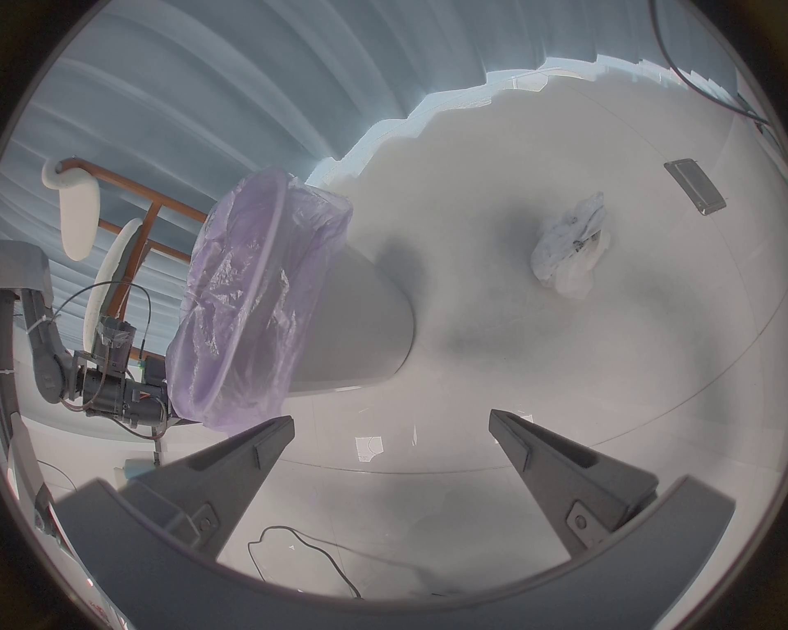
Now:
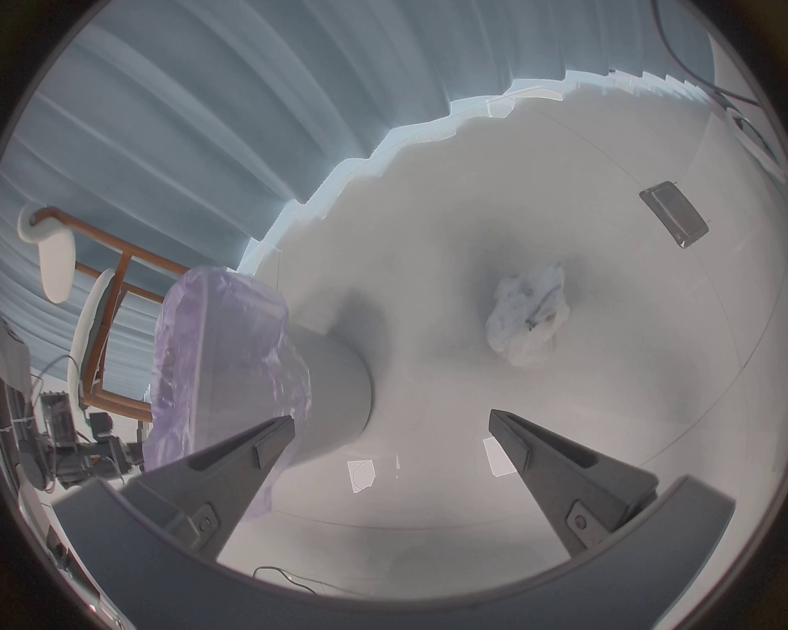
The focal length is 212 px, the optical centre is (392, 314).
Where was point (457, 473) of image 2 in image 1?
[503, 405]
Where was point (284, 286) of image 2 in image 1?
hidden
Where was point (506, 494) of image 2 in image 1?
[553, 427]
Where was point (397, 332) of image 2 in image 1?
[440, 268]
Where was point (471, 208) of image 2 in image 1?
[511, 162]
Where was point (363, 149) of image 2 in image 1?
[400, 110]
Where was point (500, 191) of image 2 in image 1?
[537, 150]
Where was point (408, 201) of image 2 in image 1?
[448, 155]
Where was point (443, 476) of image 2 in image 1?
[488, 409]
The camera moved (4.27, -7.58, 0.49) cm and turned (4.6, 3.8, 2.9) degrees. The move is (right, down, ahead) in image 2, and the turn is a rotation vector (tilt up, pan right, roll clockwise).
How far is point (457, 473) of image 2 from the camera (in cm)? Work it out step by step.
In image 1: (503, 405)
Lens distortion: too large to triangulate
Estimated depth ≈ 21.4 cm
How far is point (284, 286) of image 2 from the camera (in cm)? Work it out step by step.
In image 1: hidden, so can't triangulate
Estimated depth ≈ 49.1 cm
